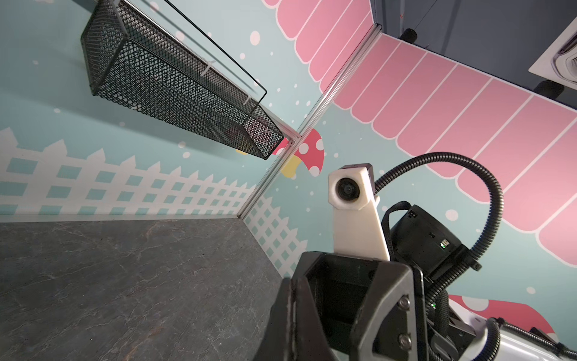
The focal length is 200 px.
Prompt: how far is the spot at pixel <324, 179> from the spot at pixel <125, 232> in real life
(Unit: millimeters) A rough figure will do.
Response: 637

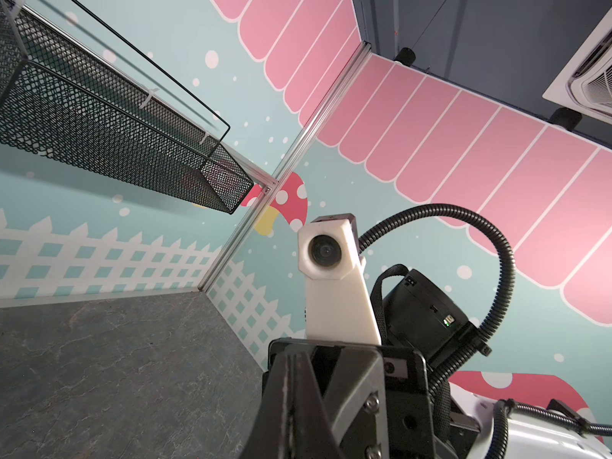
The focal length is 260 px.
Prompt: how far is the spot at pixel <583, 369> from the spot at pixel <554, 264> in real life
(Unit: millimeters) A rough figure will do.
Response: 197

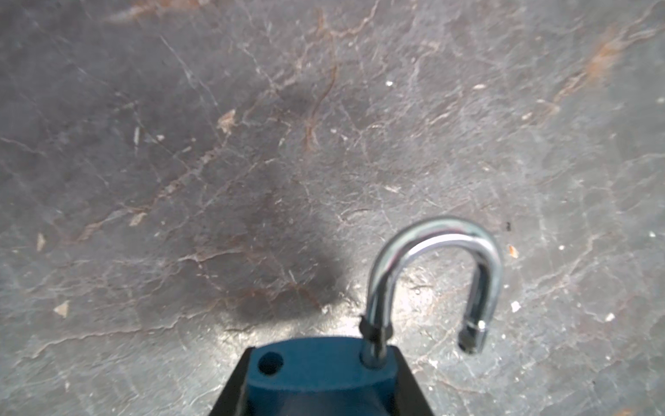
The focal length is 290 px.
Prompt: how far is the spot at pixel <508, 23> from the spot at pixel <43, 2> in real life
(Unit: millimeters) A rough figure will do.
Response: 162

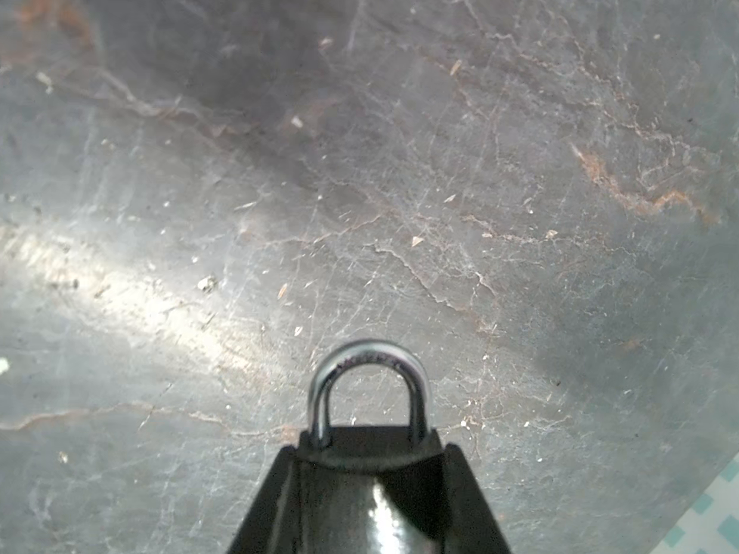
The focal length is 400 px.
Prompt: how far is the spot at pixel <49, 46> from the spot at pixel <93, 144> in real life
(Unit: millimeters) A rough figure will do.
Response: 27

